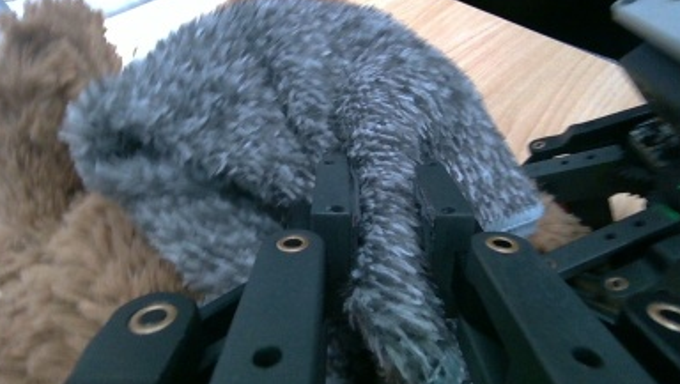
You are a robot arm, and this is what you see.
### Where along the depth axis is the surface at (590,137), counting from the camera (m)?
Roughly 0.167 meters from the viewpoint.

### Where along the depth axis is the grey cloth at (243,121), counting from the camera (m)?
Roughly 0.117 meters from the viewpoint.

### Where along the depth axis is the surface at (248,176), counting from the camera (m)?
Roughly 0.107 meters from the viewpoint.

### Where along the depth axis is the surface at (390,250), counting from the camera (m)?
Roughly 0.086 meters from the viewpoint.

